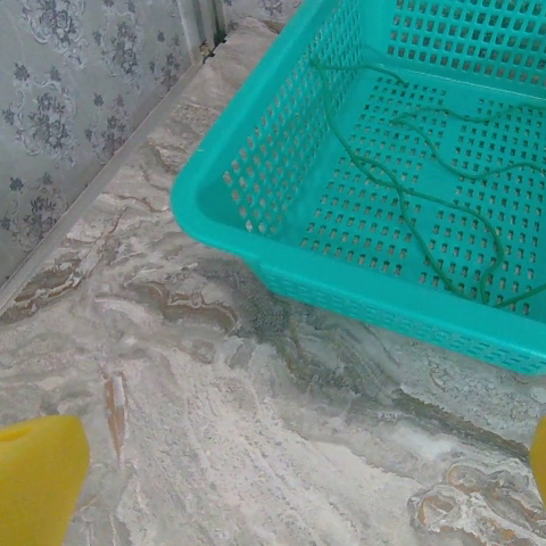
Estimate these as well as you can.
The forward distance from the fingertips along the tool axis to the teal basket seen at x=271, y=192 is 23 cm.
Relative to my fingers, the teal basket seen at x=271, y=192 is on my left.
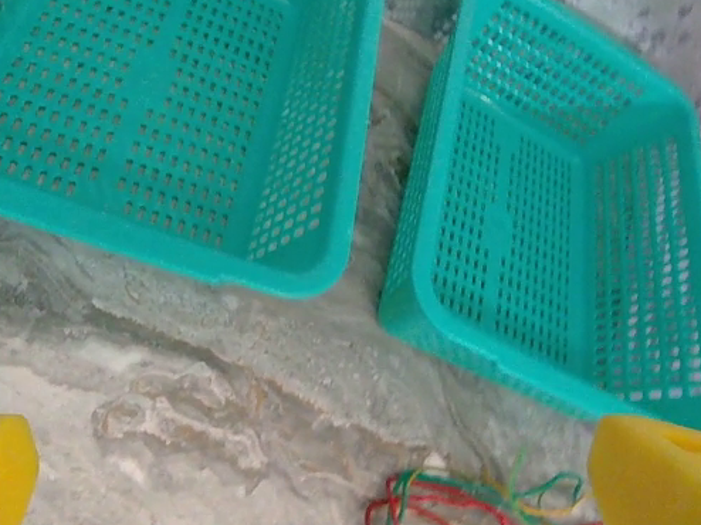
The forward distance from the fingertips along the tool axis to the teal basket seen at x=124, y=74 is 34 cm.
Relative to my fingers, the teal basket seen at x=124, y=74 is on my left.
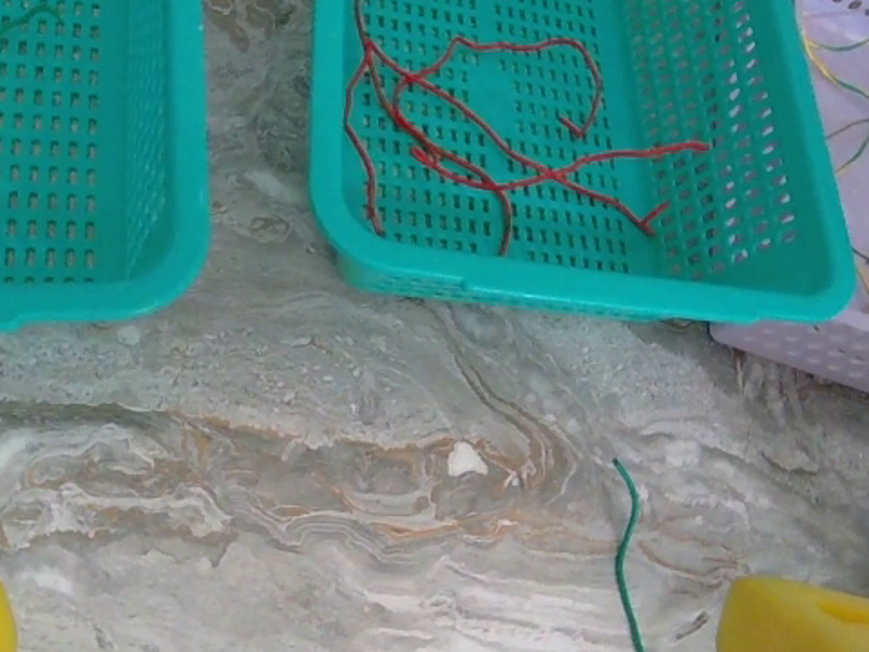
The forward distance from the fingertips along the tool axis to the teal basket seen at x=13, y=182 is 28 cm.
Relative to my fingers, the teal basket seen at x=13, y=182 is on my left.
